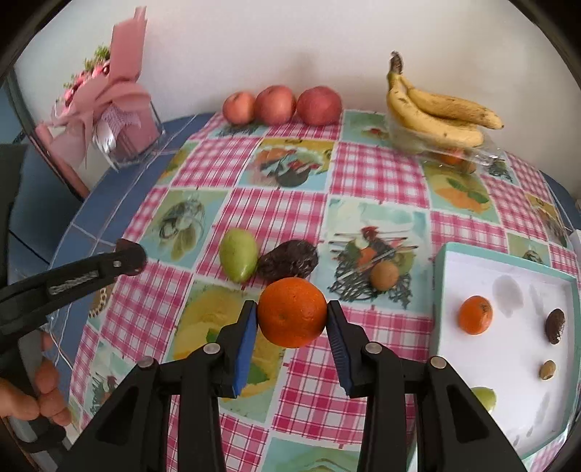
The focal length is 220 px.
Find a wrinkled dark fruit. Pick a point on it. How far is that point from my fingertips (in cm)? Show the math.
Where the fingertips would meet: at (291, 311), depth ≈ 12.9 cm
Wrinkled dark fruit: at (295, 257), depth ≈ 19.0 cm
Forward = object depth - fingertip depth = 19.0 - 12.9 = 6.1 cm
Right of the fingertips ≈ 0.4 cm
Down from the fingertips ≈ -2.9 cm
Total distance = sqrt(forward^2 + right^2 + down^2) = sqrt(6.1^2 + 0.4^2 + (-2.9)^2) = 6.8 cm
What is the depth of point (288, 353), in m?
0.177
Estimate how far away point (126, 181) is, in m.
0.361
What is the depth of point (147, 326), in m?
0.202
